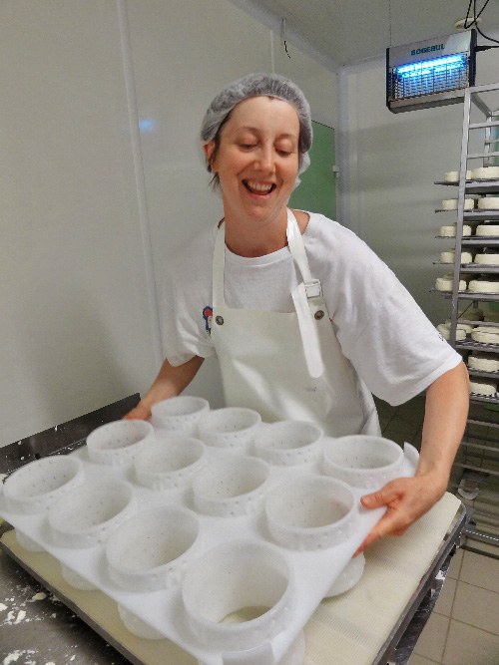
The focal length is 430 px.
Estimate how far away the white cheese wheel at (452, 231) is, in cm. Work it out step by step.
Opposite edges: (439, 231), (472, 231)
Physical size: about 17.6 cm
Size in the image = 472 - 439 = 33 px
Depth = focal length * physical size / size in the image = 430 * 17.6 / 33 = 229.3 cm
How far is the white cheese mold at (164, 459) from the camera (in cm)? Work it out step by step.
Opposite edges: (133, 461), (203, 461)
Physical size: about 15.6 cm
Size in the image = 203 - 133 = 70 px
Depth = focal length * physical size / size in the image = 430 * 15.6 / 70 = 95.8 cm
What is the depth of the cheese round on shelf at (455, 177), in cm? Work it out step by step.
Opposite edges: (444, 178), (472, 176)
Physical size: about 14.6 cm
Size in the image = sqrt((472 - 444)^2 + (178 - 176)^2) = 28 px
Depth = focal length * physical size / size in the image = 430 * 14.6 / 28 = 224.2 cm
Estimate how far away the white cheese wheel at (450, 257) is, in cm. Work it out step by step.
Opposite edges: (440, 256), (472, 257)
Physical size: about 18.1 cm
Size in the image = sqrt((472 - 440)^2 + (257 - 256)^2) = 32 px
Depth = focal length * physical size / size in the image = 430 * 18.1 / 32 = 243.2 cm
